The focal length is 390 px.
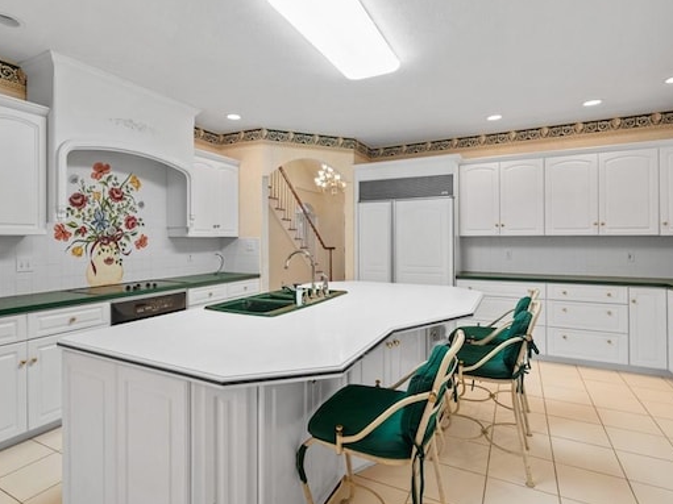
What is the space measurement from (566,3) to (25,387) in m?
3.97

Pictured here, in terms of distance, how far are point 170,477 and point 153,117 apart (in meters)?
3.09

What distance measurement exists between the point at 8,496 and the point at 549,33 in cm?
408

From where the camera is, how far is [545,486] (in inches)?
86.2

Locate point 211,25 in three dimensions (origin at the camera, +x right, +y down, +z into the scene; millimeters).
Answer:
(-781, -1408, 2356)

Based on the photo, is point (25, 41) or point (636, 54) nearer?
point (25, 41)

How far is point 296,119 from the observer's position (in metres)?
4.25

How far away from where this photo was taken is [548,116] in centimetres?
432

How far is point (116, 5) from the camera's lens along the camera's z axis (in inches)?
83.7

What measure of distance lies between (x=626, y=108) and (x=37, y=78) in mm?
5310

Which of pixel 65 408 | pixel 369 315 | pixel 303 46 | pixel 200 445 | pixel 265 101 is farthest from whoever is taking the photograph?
pixel 265 101

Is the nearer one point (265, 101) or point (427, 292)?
point (427, 292)

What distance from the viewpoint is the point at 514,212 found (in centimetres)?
467

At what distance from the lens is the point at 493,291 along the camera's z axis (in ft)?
15.0

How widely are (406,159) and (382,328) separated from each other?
3671 mm

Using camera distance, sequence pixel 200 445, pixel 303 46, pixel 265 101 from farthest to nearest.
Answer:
pixel 265 101 > pixel 303 46 > pixel 200 445

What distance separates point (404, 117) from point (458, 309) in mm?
2643

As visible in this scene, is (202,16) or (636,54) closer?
(202,16)

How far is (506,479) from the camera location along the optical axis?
7.34 feet

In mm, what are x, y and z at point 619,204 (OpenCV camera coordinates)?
(2914, -495, 4248)

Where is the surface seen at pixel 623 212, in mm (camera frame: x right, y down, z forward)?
(2946, -412, 4241)

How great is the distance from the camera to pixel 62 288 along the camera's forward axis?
314 centimetres

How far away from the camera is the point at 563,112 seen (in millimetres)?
4196
